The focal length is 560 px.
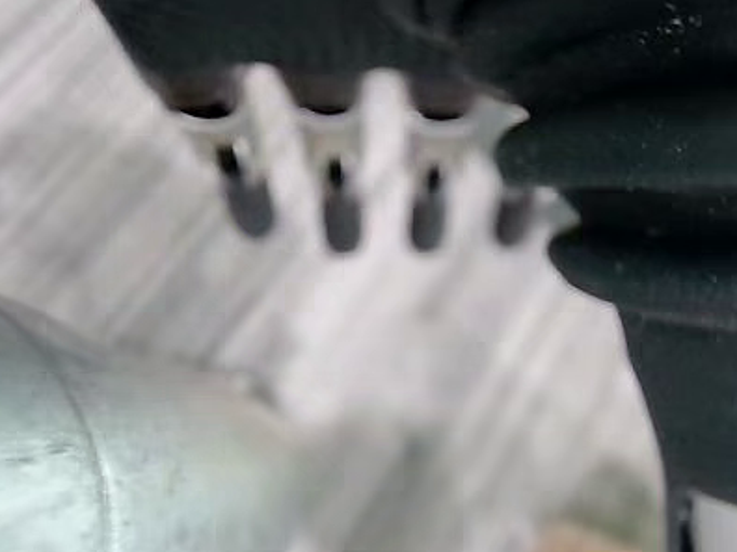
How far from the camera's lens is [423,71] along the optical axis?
105 millimetres

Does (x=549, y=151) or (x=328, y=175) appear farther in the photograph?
(x=328, y=175)

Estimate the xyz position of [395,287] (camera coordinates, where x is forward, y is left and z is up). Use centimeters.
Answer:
(56.0, -2.8, -1.3)

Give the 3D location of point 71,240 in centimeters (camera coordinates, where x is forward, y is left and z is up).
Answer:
(46.4, 24.0, 2.7)

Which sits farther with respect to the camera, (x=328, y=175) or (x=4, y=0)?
(x=4, y=0)

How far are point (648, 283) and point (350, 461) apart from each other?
48.6cm

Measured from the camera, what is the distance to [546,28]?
2.69 inches

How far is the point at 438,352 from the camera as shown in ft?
1.861

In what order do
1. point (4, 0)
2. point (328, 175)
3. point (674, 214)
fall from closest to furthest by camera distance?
point (674, 214)
point (328, 175)
point (4, 0)

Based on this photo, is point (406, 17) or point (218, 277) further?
point (218, 277)

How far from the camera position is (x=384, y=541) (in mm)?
519

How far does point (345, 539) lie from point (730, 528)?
48.3cm

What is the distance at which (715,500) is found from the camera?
0.261 ft

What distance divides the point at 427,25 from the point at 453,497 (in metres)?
0.541

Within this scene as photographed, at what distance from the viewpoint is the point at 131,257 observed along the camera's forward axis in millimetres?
477

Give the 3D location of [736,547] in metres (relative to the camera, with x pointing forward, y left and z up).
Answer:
(0.078, -0.054, -0.040)

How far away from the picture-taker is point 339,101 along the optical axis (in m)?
0.122

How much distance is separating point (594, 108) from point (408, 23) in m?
0.034

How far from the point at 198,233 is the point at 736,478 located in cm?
47.4

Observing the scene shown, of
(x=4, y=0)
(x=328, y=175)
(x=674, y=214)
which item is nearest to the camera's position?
(x=674, y=214)

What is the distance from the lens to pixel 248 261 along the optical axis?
51.2cm

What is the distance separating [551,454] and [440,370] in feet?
0.554

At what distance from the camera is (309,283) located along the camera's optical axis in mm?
529
